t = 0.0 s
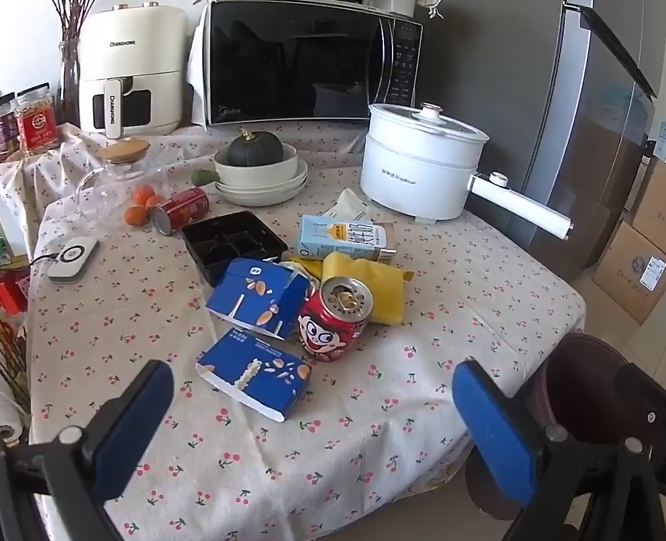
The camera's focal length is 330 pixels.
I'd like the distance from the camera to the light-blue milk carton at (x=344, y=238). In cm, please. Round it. 40 cm.
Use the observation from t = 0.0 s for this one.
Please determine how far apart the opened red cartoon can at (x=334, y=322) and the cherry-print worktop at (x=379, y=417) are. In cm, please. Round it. 10 cm.
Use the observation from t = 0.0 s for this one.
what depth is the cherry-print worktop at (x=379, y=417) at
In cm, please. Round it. 28 cm.
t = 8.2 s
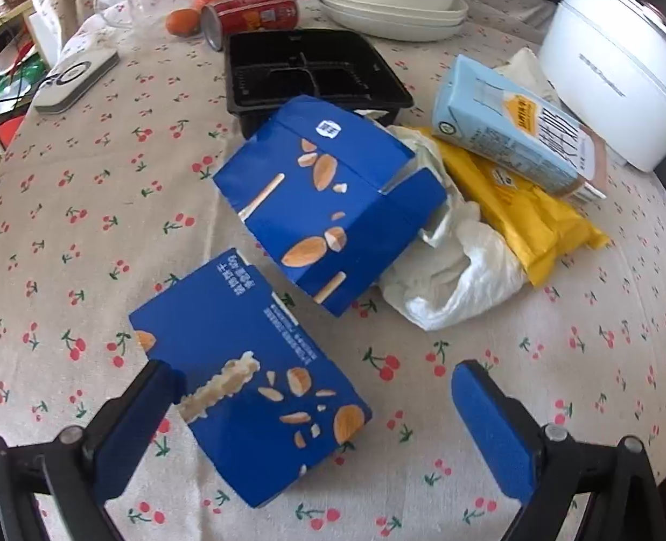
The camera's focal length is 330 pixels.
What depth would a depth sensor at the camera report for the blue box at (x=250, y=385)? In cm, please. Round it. 11 cm.
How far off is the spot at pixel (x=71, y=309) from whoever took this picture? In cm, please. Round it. 14 cm.
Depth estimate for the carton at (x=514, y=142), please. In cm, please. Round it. 16 cm.
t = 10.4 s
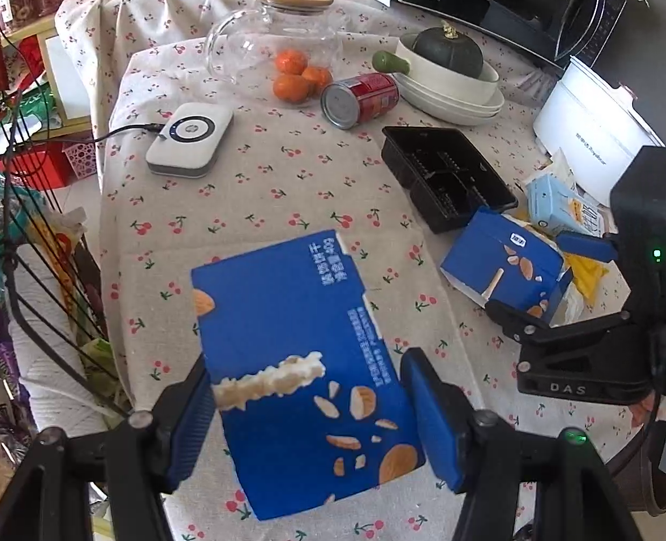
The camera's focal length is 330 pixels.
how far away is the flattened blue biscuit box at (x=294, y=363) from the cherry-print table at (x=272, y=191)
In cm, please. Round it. 19 cm.
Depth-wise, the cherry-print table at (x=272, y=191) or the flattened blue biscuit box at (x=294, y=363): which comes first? The flattened blue biscuit box.
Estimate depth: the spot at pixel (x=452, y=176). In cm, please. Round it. 29 cm.
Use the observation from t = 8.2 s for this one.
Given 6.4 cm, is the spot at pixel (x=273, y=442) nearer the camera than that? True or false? False.
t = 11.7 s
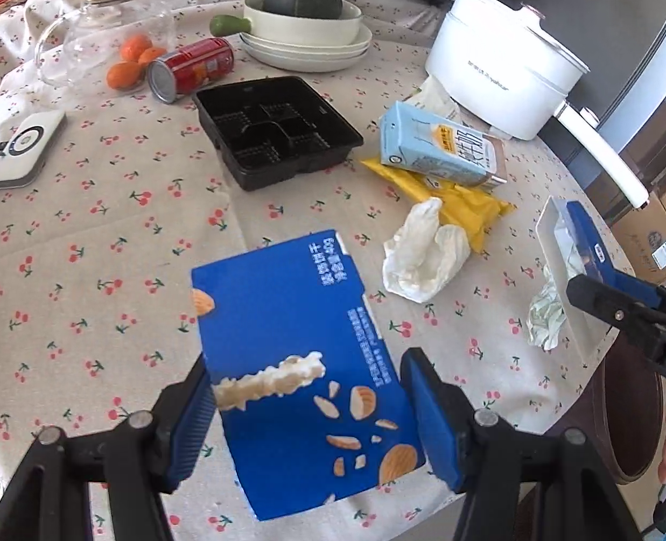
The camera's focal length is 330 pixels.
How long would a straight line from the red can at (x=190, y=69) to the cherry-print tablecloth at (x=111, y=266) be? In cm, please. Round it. 20 cm.
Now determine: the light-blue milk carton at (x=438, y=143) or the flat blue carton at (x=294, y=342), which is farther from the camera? The light-blue milk carton.
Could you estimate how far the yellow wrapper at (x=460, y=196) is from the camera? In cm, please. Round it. 27 cm.
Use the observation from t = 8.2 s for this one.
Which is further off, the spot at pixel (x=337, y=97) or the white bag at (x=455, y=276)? The spot at pixel (x=337, y=97).
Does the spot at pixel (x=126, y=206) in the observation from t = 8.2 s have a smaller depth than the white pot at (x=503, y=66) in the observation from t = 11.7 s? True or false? True.
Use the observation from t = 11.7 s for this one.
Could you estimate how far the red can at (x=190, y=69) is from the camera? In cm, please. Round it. 25 cm.
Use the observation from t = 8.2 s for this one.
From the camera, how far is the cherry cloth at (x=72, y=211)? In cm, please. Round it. 16 cm.
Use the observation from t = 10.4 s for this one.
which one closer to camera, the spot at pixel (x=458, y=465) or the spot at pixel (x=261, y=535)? The spot at pixel (x=458, y=465).
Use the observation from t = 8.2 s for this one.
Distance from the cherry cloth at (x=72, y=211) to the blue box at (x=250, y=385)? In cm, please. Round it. 16 cm.
